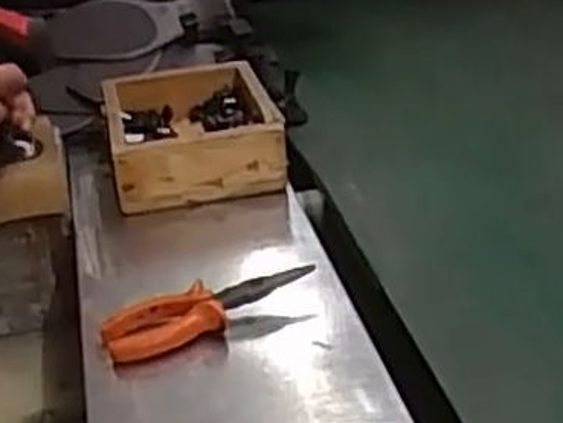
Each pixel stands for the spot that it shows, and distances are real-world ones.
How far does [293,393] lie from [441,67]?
768mm

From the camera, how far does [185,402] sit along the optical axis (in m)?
0.646

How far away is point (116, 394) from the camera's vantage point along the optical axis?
2.149 feet

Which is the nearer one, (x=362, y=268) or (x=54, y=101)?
(x=362, y=268)

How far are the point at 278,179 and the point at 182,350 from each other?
0.812 feet

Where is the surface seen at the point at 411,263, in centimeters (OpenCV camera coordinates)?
(11.4, 4.7, 89.3)

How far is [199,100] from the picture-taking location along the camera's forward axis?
104.5 cm

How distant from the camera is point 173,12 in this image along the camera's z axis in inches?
44.83

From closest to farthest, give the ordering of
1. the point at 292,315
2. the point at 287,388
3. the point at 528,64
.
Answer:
1. the point at 287,388
2. the point at 292,315
3. the point at 528,64

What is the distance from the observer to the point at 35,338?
93.1cm

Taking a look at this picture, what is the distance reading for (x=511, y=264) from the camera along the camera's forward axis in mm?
918

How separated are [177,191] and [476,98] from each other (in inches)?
21.90

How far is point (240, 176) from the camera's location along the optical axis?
0.880 metres

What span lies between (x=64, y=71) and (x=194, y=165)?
31.5cm

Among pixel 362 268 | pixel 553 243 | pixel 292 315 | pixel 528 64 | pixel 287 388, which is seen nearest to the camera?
pixel 287 388

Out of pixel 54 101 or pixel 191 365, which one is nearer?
pixel 191 365

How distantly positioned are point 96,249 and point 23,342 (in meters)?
0.120

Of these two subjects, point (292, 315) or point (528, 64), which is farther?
point (528, 64)

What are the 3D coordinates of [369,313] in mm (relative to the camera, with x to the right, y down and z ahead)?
(65, 77, 747)

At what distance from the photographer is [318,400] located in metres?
0.632

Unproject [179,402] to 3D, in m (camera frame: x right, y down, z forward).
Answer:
(-0.068, 0.126, 0.644)

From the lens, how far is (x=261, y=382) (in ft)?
2.165

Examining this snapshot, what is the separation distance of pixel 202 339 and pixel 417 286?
0.253 metres
